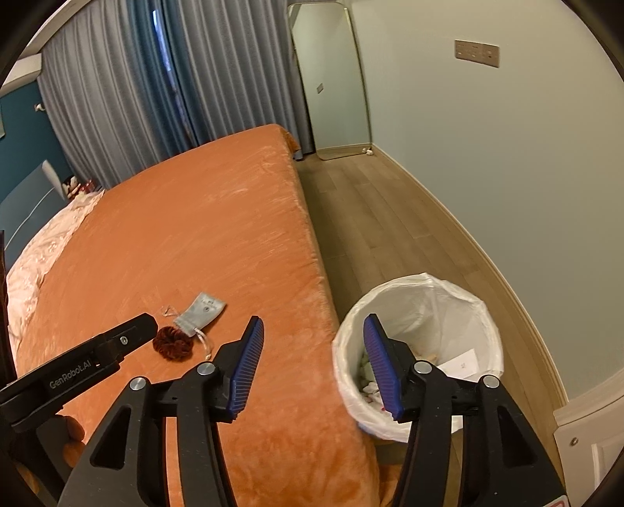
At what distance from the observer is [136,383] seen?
6.4cm

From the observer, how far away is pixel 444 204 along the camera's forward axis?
46.59 inches

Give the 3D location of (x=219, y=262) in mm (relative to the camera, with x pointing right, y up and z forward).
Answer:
(-212, 0, 518)

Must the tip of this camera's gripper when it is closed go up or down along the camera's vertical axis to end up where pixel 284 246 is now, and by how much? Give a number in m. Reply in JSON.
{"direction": "up", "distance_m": 0.070}

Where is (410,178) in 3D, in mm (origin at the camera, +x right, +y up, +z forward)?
(644, 559, 1457)

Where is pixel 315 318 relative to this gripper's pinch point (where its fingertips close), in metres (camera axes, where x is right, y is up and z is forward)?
(0.003, -0.057, 0.266)

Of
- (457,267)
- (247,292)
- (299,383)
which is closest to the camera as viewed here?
(299,383)

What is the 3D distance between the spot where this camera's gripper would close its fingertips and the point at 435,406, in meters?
0.079

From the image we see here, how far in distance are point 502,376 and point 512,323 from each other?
0.246m

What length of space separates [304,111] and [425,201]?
119.1 centimetres

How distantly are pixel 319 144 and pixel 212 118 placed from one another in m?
0.929

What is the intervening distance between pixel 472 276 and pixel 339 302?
25.00 inches

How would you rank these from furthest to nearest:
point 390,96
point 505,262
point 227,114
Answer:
point 227,114, point 390,96, point 505,262

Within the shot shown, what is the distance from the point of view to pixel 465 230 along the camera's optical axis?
1.045 metres

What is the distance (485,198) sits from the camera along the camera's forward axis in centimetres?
83.6

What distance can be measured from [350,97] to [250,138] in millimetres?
1078

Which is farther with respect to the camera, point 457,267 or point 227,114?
point 227,114

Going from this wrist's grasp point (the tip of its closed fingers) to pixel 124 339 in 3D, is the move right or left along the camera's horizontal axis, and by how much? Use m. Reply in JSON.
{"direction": "left", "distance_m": 0.117}

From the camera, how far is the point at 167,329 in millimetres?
381

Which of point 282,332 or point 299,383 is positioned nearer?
point 299,383

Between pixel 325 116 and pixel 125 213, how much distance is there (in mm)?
1628

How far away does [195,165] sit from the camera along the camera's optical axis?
40.58 inches

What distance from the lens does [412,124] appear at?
47.87 inches

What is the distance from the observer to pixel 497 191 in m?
0.749

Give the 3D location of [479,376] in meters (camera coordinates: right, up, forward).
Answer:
(0.261, -0.181, 0.284)

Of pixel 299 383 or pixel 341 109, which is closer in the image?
pixel 299 383

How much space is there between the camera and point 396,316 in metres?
0.421
